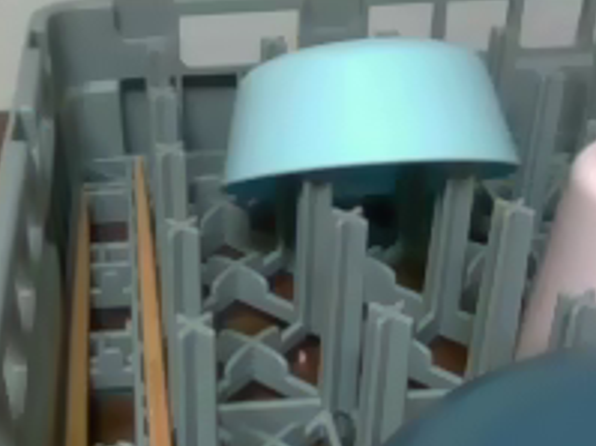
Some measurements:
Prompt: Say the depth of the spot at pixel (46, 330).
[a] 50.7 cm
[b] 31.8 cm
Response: [b] 31.8 cm

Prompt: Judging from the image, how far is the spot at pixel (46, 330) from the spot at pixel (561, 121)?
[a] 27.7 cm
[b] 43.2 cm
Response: [a] 27.7 cm

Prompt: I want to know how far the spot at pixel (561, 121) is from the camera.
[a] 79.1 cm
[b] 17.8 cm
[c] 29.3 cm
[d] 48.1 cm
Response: [d] 48.1 cm

